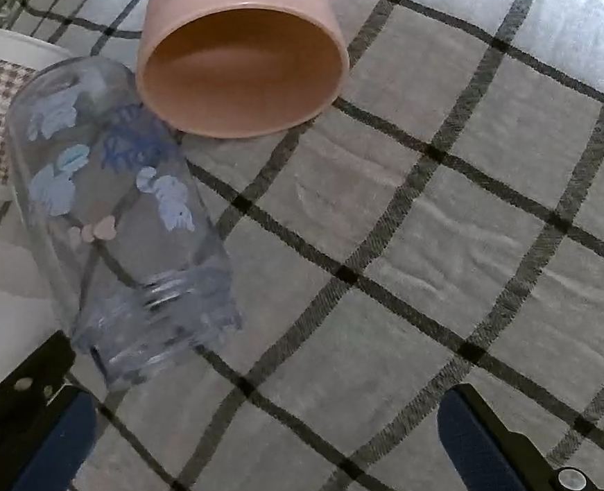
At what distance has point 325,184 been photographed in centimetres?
16.5

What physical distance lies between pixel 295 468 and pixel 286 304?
2.56 inches

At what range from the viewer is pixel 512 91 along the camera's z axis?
0.15 meters

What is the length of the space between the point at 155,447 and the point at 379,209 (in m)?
0.14

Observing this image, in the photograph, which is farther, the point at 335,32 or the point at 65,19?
the point at 65,19

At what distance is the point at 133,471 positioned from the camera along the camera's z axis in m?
0.17

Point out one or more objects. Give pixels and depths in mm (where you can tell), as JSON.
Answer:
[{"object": "pink cup", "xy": [247, 20], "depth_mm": 162}, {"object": "clear printed glass", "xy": [128, 221]}, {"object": "checked cloth", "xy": [537, 206], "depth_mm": 138}]

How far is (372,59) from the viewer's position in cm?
16.7

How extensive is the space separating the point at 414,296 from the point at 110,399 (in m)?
0.15

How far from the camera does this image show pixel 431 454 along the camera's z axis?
0.444 ft

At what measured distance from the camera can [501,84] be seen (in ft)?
0.49

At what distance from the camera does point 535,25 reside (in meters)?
0.15

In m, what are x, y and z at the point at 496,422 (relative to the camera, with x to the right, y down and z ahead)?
(0.045, 0.039, 0.084)

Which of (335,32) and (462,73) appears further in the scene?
(462,73)

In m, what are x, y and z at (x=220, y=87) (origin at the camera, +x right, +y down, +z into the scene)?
(-0.032, -0.066, 0.166)

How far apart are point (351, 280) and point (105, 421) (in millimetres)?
137

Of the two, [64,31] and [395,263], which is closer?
[395,263]

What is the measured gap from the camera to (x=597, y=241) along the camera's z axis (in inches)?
5.04
